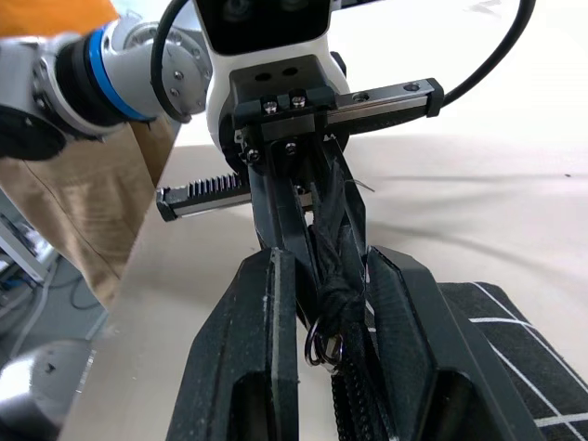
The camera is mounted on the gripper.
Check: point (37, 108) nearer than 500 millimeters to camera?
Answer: yes
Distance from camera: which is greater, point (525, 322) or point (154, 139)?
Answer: point (154, 139)
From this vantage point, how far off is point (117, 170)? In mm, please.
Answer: approximately 683 millimeters
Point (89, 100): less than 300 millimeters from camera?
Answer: yes
